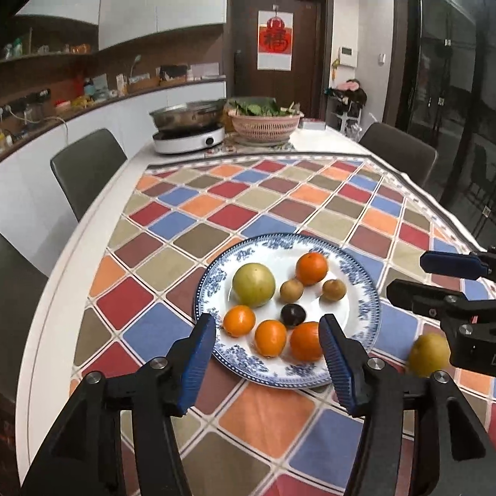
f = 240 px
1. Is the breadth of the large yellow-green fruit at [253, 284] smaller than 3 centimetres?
no
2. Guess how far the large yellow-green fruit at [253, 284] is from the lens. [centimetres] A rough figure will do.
24 centimetres.
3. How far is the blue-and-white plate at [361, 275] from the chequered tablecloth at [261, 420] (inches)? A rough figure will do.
Looks like 8 inches.
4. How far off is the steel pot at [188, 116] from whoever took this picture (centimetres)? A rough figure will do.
That's 57 centimetres.
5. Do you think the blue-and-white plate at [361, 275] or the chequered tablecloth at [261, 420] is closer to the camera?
The chequered tablecloth.
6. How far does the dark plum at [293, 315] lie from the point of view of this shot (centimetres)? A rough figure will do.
The camera is 24 centimetres from the dark plum at [293, 315].
